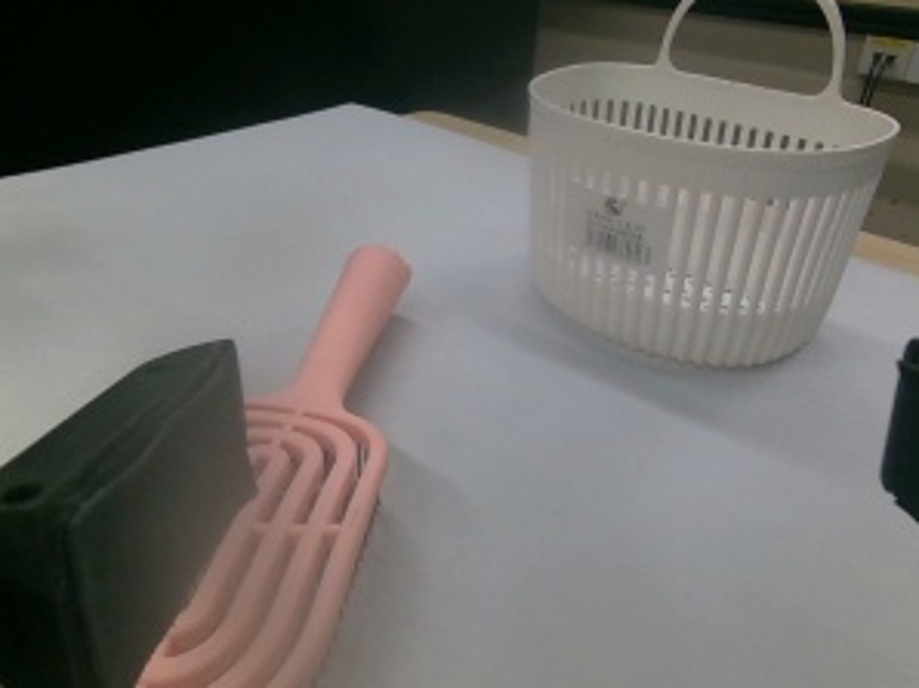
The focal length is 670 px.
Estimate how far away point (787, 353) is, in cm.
29.7
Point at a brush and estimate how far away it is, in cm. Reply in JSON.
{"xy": [303, 458], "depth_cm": 19.7}
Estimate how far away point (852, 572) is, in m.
0.205
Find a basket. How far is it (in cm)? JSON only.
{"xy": [707, 226], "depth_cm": 25.5}
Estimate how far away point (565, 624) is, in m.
0.188
